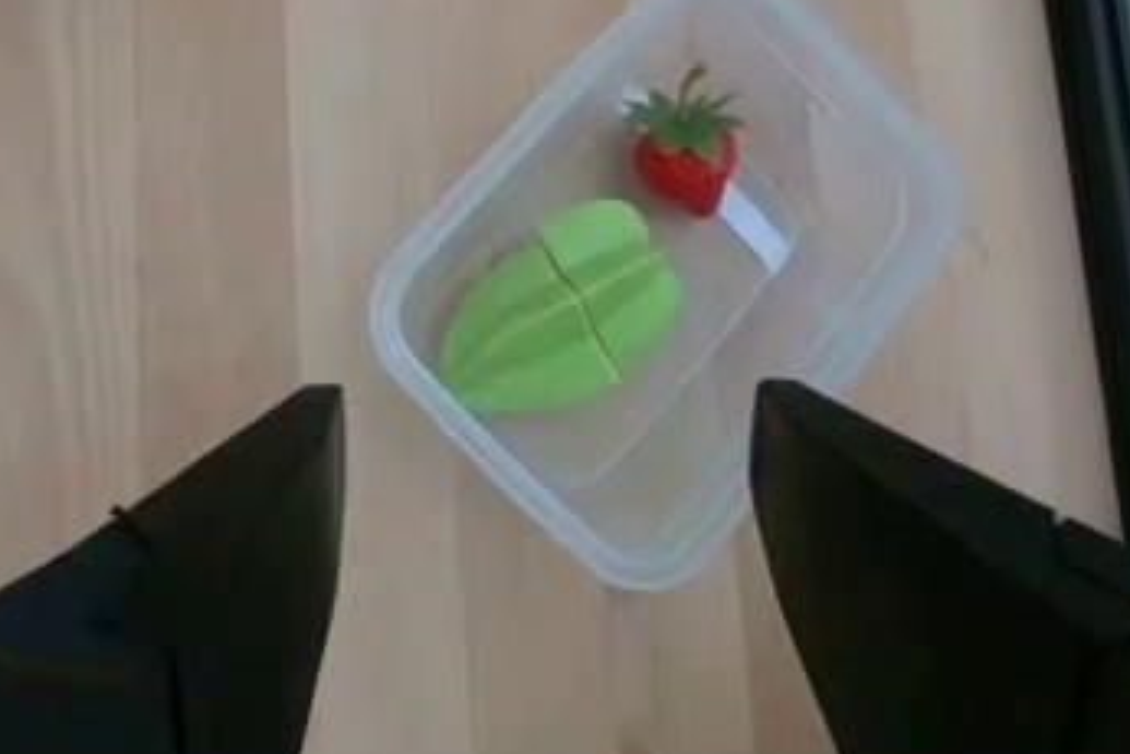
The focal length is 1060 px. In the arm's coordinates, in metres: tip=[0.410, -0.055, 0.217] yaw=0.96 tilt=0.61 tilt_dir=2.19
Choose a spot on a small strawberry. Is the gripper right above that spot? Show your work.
Small strawberry: pixel (689, 129)
Going straight down, the gripper lands at: (312, 454)
Offset right in the picture ~ 0.116 m
Offset up in the picture ~ 0.102 m
Picture right, in the arm's axes = (cos(yaw), sin(yaw)) = (cos(0.96), sin(0.96)) = (0.574, 0.819)
Picture up, in the arm's axes = (-sin(yaw), cos(yaw)) = (-0.819, 0.574)
Move = offset right * picture right + offset up * picture up = 0.116 * (0.574, 0.819) + 0.102 * (-0.819, 0.574) = (-0.017, 0.154) m
Target = tip + move = (0.410, -0.055) + (-0.017, 0.154) = (0.393, 0.099) m
Length of the move = sqrt((-0.017)**2 + 0.154**2) = 0.155 m
Lined up (within 0.02 m)? 0.155 >= 0.02, so no
